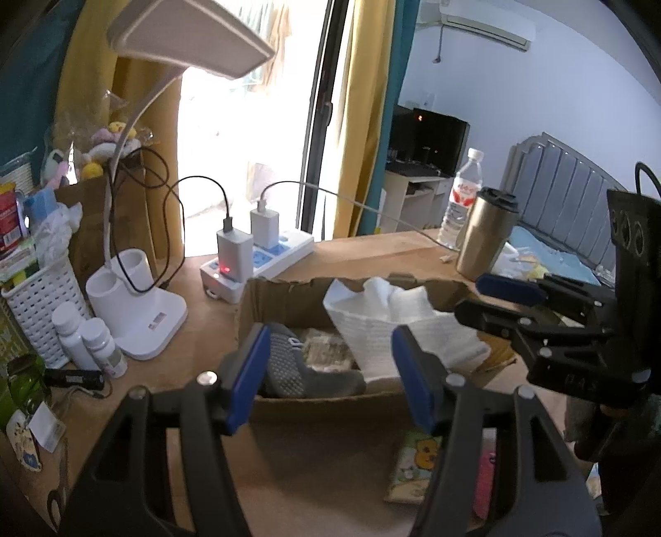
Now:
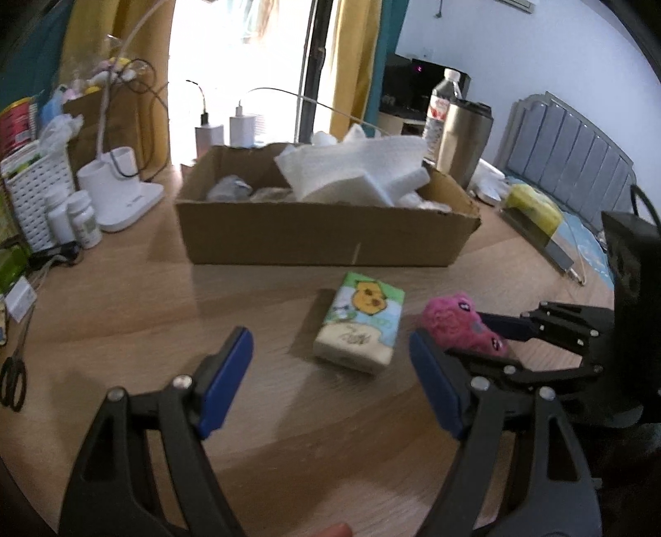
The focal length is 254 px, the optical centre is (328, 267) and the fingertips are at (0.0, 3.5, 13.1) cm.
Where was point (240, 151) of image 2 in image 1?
[280, 286]
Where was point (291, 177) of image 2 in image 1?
[349, 338]
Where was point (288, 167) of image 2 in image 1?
[349, 330]
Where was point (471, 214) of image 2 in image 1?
[509, 360]
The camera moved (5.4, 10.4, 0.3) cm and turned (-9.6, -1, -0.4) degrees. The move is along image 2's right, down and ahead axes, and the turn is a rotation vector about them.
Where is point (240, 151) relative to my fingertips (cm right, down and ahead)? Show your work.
Same point in image 1: (280, 286)
Lens distortion: too large to triangulate
Depth by eye ≈ 24.6 cm
Right of the camera ≈ -9.7 cm
Down from the camera ≈ -12.7 cm
From the fingertips = (right, down, depth) - fingertips = (-9.7, -12.7, 24.6) - (0.0, 3.5, 13.1) = (-9.7, -16.2, 11.5) cm
Between the fingers? no
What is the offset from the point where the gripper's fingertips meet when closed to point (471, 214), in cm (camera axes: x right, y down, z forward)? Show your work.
Same point in image 1: (509, 360)
Lens distortion: too large to triangulate
Depth by eye ≈ 21.1 cm
Right of the camera ≈ 13.6 cm
Down from the camera ≈ -5.0 cm
From the fingertips = (right, down, depth) - fingertips = (13.6, -5.0, 21.1) - (0.0, 3.5, 13.1) = (13.6, -8.5, 8.0) cm
Between the fingers? no
